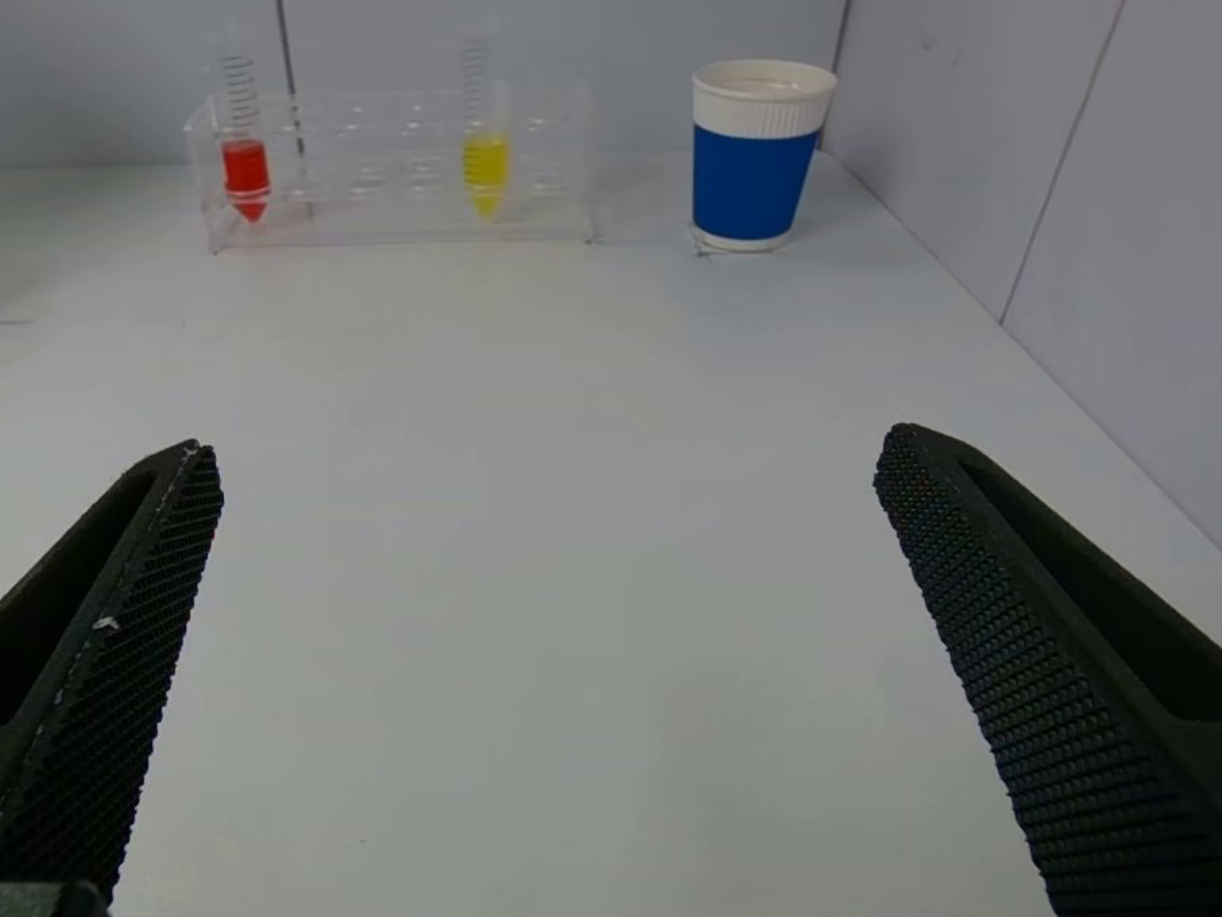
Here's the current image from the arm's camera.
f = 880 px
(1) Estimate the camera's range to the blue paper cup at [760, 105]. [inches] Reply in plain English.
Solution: The blue paper cup at [760, 105] has a depth from the camera of 18.1 inches.
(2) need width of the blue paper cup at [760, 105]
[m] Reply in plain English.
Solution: For the blue paper cup at [760, 105], the width is 0.063 metres.
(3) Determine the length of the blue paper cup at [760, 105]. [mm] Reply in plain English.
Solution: Based on the photo, the length of the blue paper cup at [760, 105] is estimated at 112 millimetres.
